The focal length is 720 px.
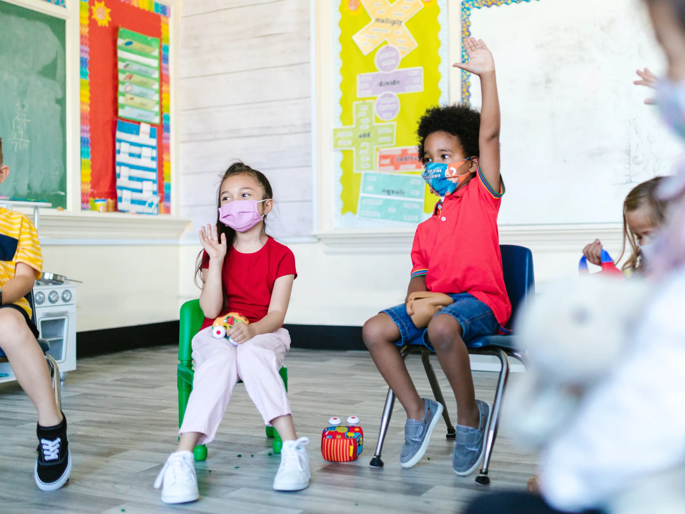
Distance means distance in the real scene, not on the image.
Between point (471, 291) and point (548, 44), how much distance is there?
2090 millimetres

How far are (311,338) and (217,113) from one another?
5.17ft

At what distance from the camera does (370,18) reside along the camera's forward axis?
162 inches

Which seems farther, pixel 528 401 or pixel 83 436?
pixel 83 436

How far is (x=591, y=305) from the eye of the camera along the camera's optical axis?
0.47 m

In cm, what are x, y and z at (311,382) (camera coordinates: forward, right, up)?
(329, -14, -57)

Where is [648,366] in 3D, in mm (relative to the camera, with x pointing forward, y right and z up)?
(417, 178, -64)

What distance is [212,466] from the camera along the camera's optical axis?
199cm

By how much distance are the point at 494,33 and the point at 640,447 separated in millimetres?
3584

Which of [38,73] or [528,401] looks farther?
[38,73]

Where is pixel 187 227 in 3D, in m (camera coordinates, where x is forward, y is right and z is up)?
(4.80, -1.04, 0.20)

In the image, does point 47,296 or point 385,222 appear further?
point 385,222

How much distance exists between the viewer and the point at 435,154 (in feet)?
6.86

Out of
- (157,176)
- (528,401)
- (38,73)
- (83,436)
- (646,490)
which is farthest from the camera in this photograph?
(157,176)

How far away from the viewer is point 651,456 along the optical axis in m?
0.42

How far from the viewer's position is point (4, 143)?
12.0 ft

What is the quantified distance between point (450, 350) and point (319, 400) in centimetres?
118

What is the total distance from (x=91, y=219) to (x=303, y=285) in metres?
1.29

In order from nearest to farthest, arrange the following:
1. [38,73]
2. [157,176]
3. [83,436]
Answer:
[83,436] < [38,73] < [157,176]

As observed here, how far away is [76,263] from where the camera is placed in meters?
4.04

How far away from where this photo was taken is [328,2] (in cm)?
424

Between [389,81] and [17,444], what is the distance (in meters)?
2.71

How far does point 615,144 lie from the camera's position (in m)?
3.47
